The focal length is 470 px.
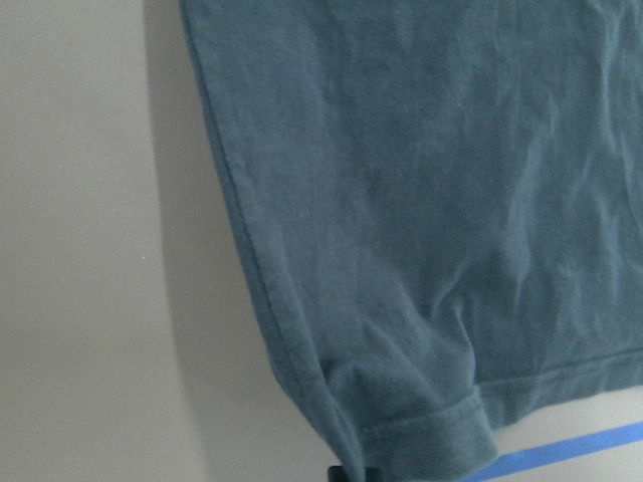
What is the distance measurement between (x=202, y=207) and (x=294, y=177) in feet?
0.122

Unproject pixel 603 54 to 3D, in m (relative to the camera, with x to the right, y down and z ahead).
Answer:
(0.143, -0.096, 0.236)

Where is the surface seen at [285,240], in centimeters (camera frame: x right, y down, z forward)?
(-1.4, -0.1, 17.9)

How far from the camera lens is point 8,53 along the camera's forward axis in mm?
152

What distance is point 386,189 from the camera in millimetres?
198

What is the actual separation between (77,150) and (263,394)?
112mm

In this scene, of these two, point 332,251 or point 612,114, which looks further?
point 612,114

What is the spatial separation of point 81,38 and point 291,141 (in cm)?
8.0

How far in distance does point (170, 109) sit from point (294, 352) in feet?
0.320

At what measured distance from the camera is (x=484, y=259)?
0.210 metres

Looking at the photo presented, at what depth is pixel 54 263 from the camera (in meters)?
0.158

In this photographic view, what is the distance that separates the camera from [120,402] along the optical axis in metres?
0.166

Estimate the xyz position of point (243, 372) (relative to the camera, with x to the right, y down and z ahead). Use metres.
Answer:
(-0.030, 0.050, 0.181)

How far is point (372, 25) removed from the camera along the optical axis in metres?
0.195

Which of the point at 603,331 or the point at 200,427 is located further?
the point at 603,331

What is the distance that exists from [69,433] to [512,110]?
0.739 feet

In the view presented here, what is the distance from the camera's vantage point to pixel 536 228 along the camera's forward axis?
0.224 m

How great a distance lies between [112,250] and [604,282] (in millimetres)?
229

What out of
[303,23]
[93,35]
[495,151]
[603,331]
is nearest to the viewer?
[93,35]

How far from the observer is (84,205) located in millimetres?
161

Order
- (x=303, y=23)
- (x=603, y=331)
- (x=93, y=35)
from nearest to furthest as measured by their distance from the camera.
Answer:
(x=93, y=35) → (x=303, y=23) → (x=603, y=331)

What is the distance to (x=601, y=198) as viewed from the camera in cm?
23.7

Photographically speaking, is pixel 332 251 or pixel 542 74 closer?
pixel 332 251
